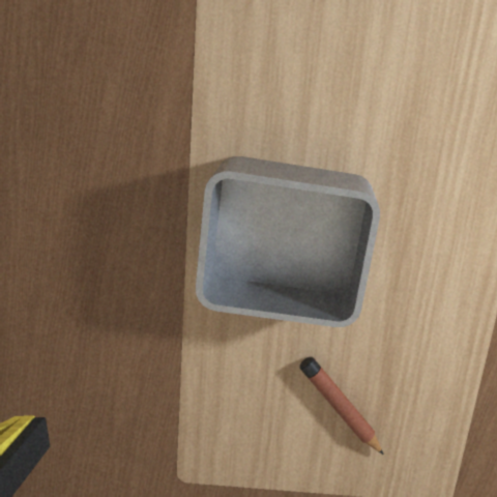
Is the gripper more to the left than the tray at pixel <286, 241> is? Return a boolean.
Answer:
false
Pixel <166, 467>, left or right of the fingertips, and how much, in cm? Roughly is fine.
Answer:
15 to the left
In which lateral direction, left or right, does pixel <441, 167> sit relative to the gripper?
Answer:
right
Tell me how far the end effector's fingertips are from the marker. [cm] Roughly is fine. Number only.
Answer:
37
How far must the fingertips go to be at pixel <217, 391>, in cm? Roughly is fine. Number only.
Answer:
39
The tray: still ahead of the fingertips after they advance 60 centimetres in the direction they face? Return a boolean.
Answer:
false
